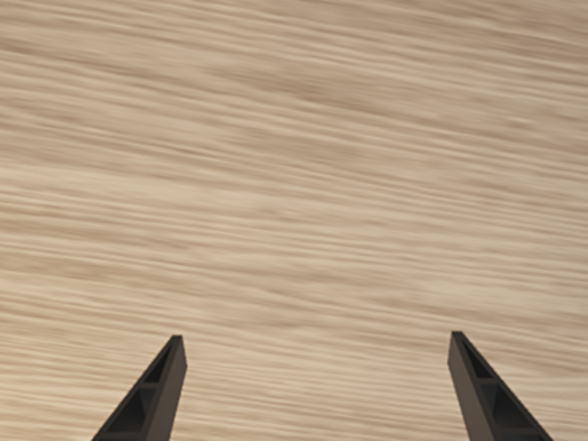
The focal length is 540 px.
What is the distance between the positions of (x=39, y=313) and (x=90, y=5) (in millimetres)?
174

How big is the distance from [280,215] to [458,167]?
0.296 feet

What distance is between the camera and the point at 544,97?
24.3cm

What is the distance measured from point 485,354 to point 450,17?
7.55 inches

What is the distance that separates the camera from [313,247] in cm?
28.4

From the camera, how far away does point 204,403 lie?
0.341 meters

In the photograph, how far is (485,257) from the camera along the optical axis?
0.933 feet

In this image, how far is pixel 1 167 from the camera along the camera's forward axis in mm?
267

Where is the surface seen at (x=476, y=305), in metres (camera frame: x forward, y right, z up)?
(0.300, 0.101, -0.047)

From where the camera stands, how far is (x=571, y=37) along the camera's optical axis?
230 mm

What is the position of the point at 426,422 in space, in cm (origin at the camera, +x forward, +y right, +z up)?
(34.5, 8.4, -12.7)

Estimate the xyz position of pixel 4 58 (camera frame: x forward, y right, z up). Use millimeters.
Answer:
(241, -128, 72)

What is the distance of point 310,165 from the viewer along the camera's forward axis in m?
0.262

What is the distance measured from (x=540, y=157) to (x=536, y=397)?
0.160m

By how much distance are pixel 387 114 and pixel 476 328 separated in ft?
0.454

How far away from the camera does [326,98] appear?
0.246m

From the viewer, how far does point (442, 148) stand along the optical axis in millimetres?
256
